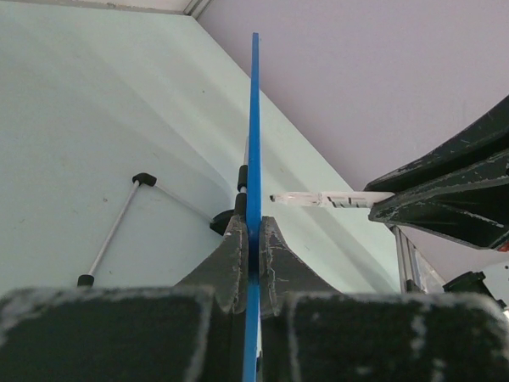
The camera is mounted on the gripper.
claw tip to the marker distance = 8.6 centimeters
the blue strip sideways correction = 0.1 centimeters left
